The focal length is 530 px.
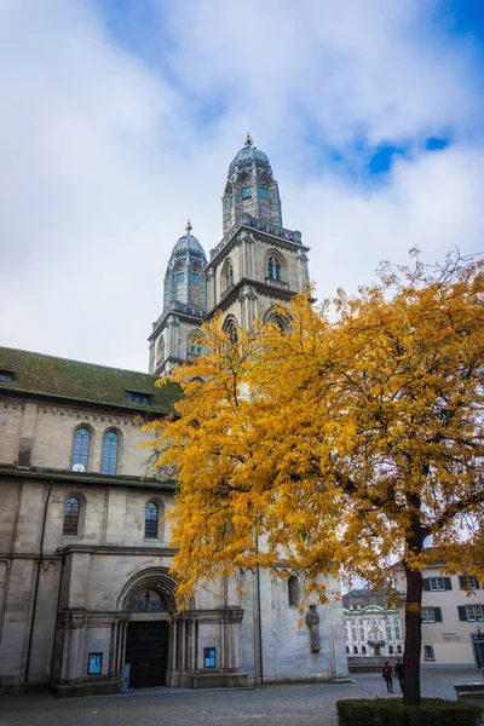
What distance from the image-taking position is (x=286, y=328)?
39.9 metres

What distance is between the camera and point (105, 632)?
925 inches

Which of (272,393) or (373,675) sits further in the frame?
(373,675)

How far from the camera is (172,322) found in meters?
54.2

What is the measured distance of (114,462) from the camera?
30516mm

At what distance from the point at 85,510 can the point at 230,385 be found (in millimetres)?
14960

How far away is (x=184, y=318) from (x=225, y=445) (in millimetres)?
41509

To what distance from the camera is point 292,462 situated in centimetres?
1320

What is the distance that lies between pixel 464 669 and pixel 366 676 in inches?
500

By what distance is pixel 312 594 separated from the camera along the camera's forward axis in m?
30.5

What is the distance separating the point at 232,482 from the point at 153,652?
52.6 ft

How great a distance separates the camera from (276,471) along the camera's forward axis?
13352mm

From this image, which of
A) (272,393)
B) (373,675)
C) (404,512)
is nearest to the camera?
(404,512)

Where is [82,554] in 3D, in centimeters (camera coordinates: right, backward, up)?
(-719, -2402, -867)

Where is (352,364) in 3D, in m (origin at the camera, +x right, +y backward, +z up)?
(2.70, -12.95, -0.04)

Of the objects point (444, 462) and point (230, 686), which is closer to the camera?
point (444, 462)

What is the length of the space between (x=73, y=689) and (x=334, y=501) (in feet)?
52.9

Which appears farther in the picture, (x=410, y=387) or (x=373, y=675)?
(x=373, y=675)

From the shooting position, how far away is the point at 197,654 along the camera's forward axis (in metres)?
25.4

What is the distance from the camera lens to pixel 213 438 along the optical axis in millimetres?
14031

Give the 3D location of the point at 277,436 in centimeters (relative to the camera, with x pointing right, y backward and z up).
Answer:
(87, -1288, -178)

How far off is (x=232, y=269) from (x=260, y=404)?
3141cm

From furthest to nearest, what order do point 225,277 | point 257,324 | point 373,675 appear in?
point 225,277 > point 373,675 > point 257,324
